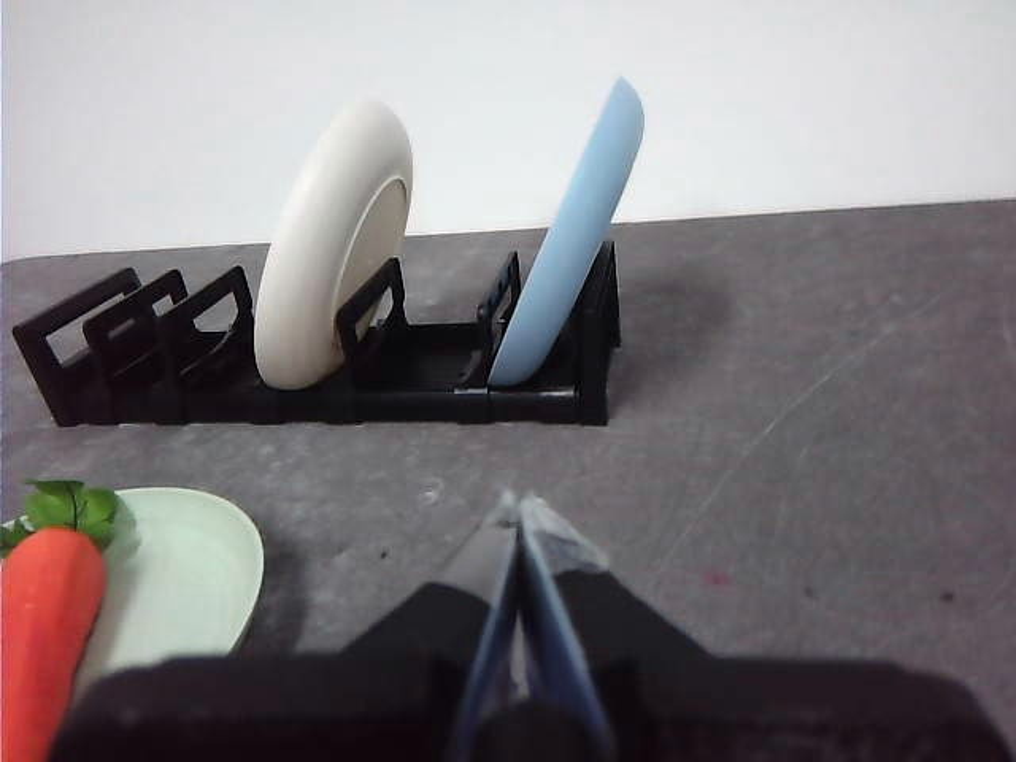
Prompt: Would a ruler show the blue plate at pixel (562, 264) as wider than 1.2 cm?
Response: yes

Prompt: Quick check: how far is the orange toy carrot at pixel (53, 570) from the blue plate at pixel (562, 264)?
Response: roughly 27.5 cm

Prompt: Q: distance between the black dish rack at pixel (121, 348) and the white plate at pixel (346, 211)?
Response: About 24.1 cm apart.

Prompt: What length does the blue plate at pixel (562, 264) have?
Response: I'd say 17.3 cm.

